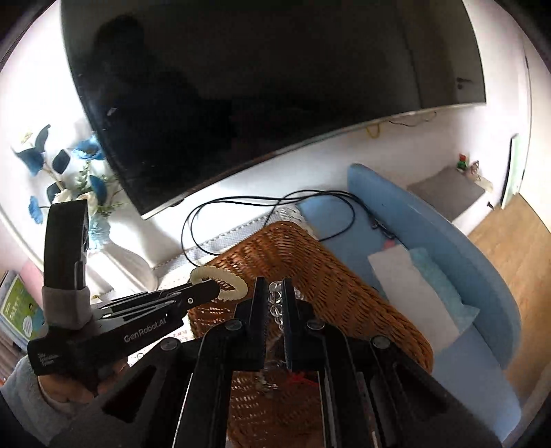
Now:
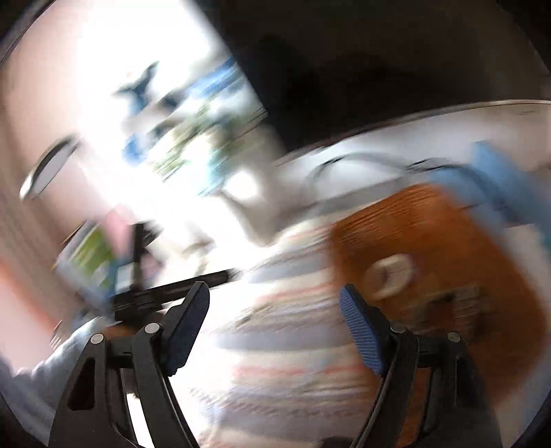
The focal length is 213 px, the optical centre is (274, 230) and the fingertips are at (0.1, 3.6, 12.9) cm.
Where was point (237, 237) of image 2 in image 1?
[127, 285]
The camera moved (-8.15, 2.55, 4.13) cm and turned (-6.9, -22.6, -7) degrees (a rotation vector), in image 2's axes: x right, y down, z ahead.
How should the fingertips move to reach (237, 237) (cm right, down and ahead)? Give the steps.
In image 1: (127, 285)
Lens distortion: too large to triangulate
Depth: about 38.8 cm
Right of the camera: about -7.0 cm
Down from the camera: about 1.3 cm
Offset = (right, down, depth) - fingertips = (-7.0, 1.3, 38.8) - (0.1, 3.6, 12.9) = (-7.1, -2.3, 25.9) cm
Would closing now pinch that exact spot? no
